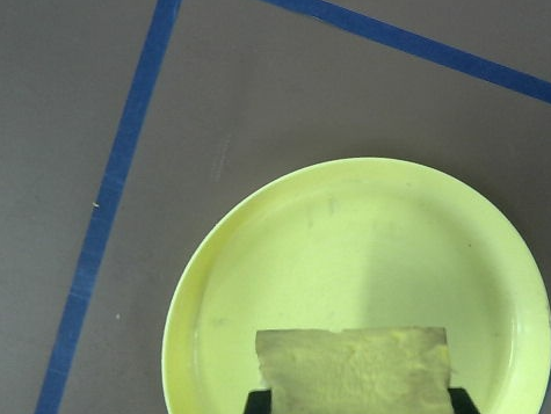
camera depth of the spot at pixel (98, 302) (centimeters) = 25.8
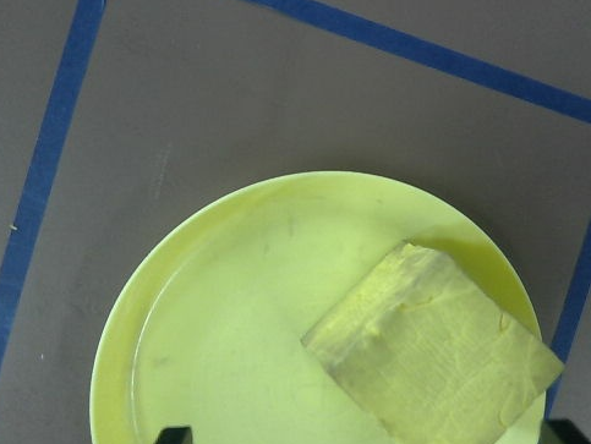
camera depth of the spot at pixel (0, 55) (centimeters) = 22.4
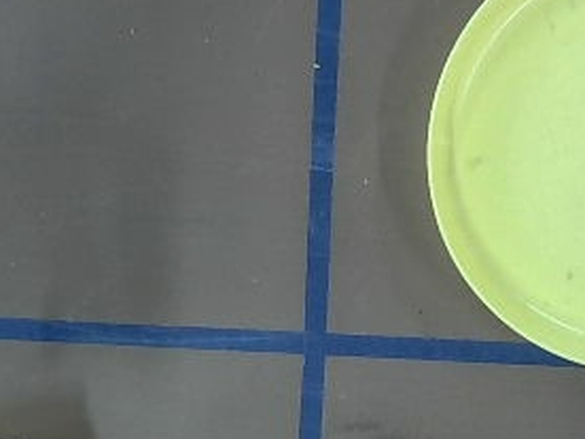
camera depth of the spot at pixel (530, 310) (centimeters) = 42.0
